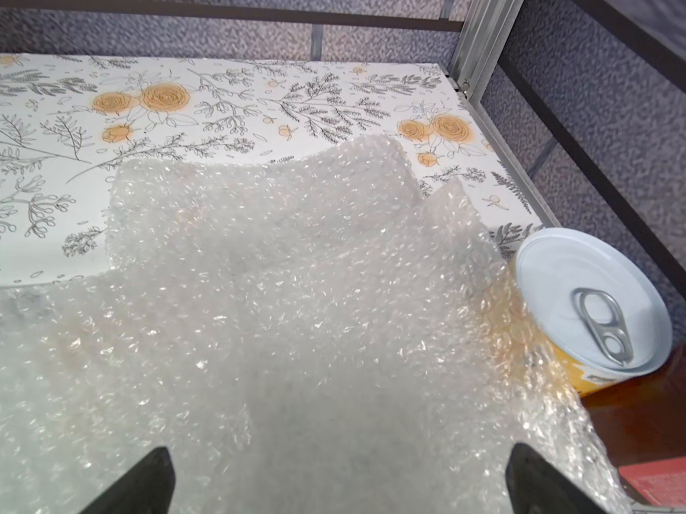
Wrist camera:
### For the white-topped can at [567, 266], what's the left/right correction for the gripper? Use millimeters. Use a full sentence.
The left/right displacement of the white-topped can relative to the tool tip is 117 mm to the right.

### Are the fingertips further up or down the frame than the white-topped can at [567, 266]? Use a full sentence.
The fingertips are further down in the frame.

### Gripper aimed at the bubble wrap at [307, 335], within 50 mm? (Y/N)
Y

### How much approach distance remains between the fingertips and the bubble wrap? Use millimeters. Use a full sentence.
Along the gripper's pointing direction, the bubble wrap lies ahead of the fingertips by 75 mm.

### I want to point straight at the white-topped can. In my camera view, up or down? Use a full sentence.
To be aimed dead at the white-topped can, I should move in my camera view up.

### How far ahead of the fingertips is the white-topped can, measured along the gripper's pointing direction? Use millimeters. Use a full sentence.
Along the gripper's pointing direction, the white-topped can lies ahead of the fingertips by 93 mm.

